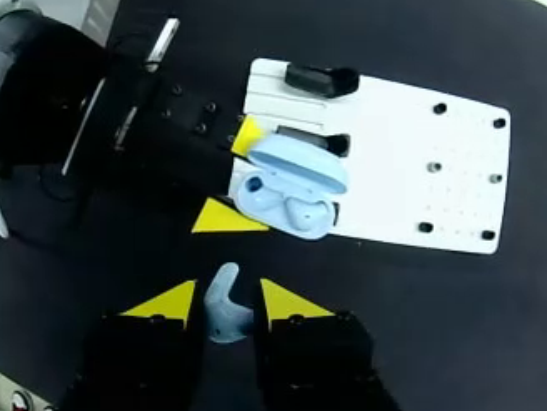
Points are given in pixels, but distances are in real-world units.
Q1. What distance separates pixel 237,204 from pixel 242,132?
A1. I'd say 3.6 cm.

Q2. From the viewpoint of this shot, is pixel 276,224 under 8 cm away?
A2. no

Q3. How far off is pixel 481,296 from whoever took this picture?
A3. The depth is 34.4 cm.

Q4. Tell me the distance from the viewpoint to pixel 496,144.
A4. 33.0 cm.

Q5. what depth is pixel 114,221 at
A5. Approximately 34.5 cm.

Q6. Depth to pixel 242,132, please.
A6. The depth is 17.4 cm.

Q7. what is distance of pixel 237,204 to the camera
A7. Looks like 16.8 cm.

